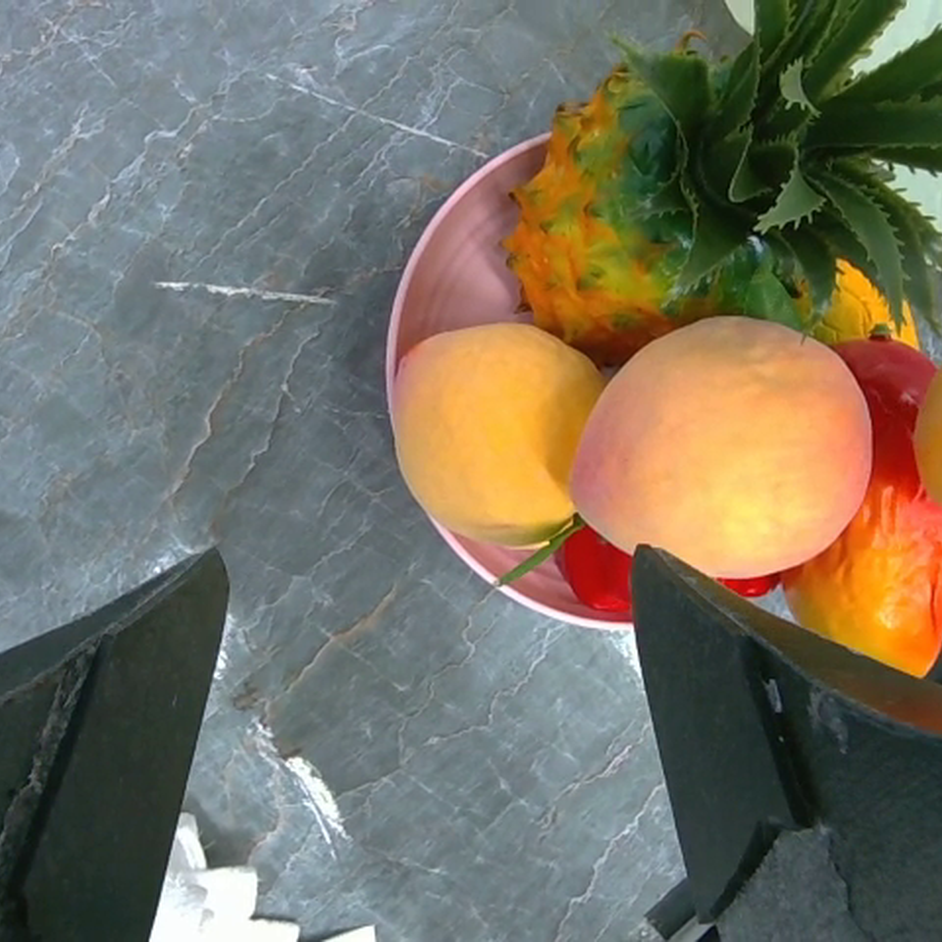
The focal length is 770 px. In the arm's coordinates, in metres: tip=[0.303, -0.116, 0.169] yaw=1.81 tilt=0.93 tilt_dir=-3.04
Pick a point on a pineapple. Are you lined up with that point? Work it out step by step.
Pineapple: pixel (709, 187)
Spot straight below the gripper: (358, 536)
Error right in the picture: about 0.082 m
Error up in the picture: about 0.097 m
Picture right, in the arm's axes = (cos(yaw), sin(yaw)) = (cos(1.81), sin(1.81)) = (-0.237, 0.972)
Picture up, in the arm's axes = (-sin(yaw), cos(yaw)) = (-0.972, -0.237)
Move = error right * picture right + error up * picture up = 0.082 * (-0.237, 0.972) + 0.097 * (-0.972, -0.237) = (-0.114, 0.057) m
Goal = tip + move = (0.303, -0.116) + (-0.114, 0.057) = (0.189, -0.059) m
Length of the move = sqrt((-0.114)^2 + 0.057^2) = 0.127 m
Lined up (within 0.02 m)? 0.127 >= 0.02, so no
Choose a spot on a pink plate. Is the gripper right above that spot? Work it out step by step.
Pink plate: pixel (456, 285)
Spot straight below the gripper: (358, 536)
Error right in the picture: about 0.038 m
Error up in the picture: about 0.101 m
Picture right, in the arm's axes = (cos(yaw), sin(yaw)) = (cos(1.81), sin(1.81)) = (-0.237, 0.972)
Picture up, in the arm's axes = (-sin(yaw), cos(yaw)) = (-0.972, -0.237)
Move = error right * picture right + error up * picture up = 0.038 * (-0.237, 0.972) + 0.101 * (-0.972, -0.237) = (-0.107, 0.013) m
Goal = tip + move = (0.303, -0.116) + (-0.107, 0.013) = (0.196, -0.103) m
Length of the move = sqrt((-0.107)^2 + 0.013^2) = 0.108 m
Lined up (within 0.02 m)? 0.108 >= 0.02, so no
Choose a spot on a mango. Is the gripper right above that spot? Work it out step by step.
Mango: pixel (495, 401)
Spot straight below the gripper: (358, 536)
Error right in the picture: about 0.036 m
Error up in the picture: about 0.045 m
Picture right, in the arm's axes = (cos(yaw), sin(yaw)) = (cos(1.81), sin(1.81)) = (-0.237, 0.972)
Picture up, in the arm's axes = (-sin(yaw), cos(yaw)) = (-0.972, -0.237)
Move = error right * picture right + error up * picture up = 0.036 * (-0.237, 0.972) + 0.045 * (-0.972, -0.237) = (-0.052, 0.024) m
Goal = tip + move = (0.303, -0.116) + (-0.052, 0.024) = (0.251, -0.092) m
Length of the move = sqrt((-0.052)^2 + 0.024^2) = 0.057 m
Lined up (within 0.02 m)? 0.057 >= 0.02, so no
